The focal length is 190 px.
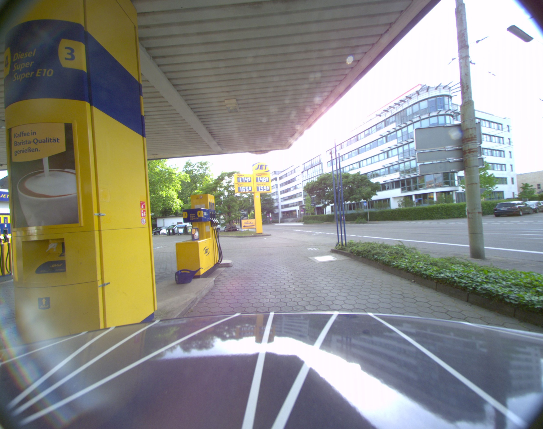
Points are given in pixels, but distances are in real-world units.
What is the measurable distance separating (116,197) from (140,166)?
66 cm

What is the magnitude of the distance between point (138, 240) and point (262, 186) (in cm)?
1886

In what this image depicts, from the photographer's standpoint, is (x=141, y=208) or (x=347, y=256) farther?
(x=347, y=256)

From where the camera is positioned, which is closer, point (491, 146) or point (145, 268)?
point (145, 268)

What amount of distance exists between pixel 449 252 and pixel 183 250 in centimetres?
1011

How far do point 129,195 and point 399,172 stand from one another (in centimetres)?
4239

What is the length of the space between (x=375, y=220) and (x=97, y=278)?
35.5 metres

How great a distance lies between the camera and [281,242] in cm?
1460

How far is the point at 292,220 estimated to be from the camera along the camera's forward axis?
62.9 meters

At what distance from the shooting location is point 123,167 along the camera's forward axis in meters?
2.41

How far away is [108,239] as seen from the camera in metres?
2.12

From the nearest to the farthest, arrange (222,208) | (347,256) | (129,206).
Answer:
(129,206), (347,256), (222,208)

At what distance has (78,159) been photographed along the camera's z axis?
1862mm

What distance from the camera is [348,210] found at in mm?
47725

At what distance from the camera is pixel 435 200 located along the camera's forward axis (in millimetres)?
31197

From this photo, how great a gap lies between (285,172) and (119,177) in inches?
3083

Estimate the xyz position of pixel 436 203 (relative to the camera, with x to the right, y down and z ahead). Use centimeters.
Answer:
(2378, -189, 2769)

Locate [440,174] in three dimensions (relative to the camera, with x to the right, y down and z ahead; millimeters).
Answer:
(5496, -1371, 6242)

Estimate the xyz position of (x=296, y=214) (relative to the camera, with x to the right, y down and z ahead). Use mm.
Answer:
(8950, -731, 72160)

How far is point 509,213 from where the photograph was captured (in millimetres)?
20690

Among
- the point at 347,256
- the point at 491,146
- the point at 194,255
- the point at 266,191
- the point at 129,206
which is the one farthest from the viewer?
the point at 491,146

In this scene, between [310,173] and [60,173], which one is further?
[310,173]

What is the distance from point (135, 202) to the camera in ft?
8.44
